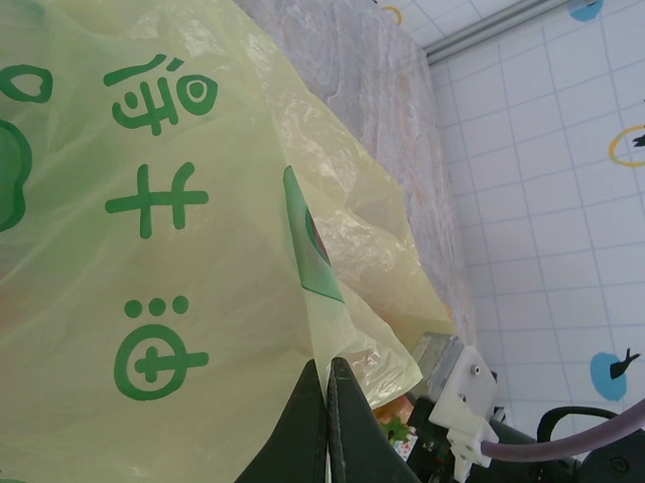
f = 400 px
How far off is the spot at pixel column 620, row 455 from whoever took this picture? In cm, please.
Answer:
17.2 centimeters
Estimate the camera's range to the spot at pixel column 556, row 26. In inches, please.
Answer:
27.3 inches
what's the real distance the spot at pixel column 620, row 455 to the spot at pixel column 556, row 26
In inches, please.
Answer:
30.1 inches
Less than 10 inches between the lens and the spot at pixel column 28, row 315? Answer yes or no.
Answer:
yes
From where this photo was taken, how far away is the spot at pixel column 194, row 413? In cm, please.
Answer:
17.8 centimeters
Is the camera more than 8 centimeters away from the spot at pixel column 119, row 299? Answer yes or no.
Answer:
yes
